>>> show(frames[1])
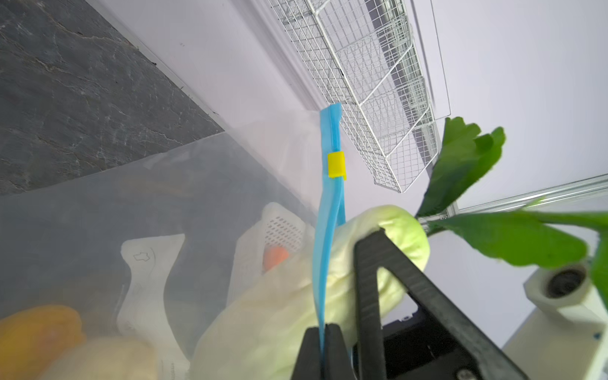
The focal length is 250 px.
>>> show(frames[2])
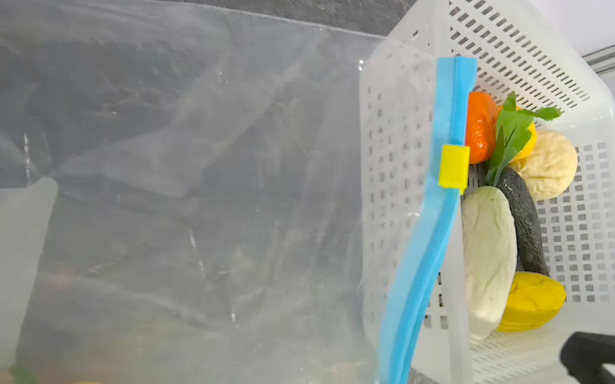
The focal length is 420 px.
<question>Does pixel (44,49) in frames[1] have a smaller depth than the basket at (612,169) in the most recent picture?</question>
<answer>Yes.</answer>
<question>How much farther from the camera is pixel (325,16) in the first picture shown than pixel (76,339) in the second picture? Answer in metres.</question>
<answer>0.220</answer>
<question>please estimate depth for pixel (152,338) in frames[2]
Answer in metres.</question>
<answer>0.214</answer>
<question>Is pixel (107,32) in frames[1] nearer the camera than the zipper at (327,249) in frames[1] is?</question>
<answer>No.</answer>
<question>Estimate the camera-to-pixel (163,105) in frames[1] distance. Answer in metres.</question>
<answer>0.444</answer>
